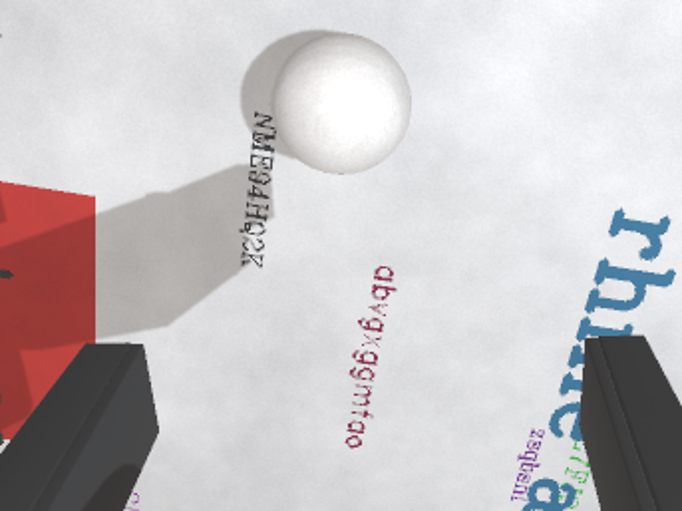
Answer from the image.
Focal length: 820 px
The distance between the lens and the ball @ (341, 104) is 228mm.
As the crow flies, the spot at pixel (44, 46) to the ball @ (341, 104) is 108mm.
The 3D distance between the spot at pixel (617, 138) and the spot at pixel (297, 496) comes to 203mm.
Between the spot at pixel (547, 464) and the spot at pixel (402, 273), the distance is 109mm.
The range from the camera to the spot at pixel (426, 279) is 302mm.
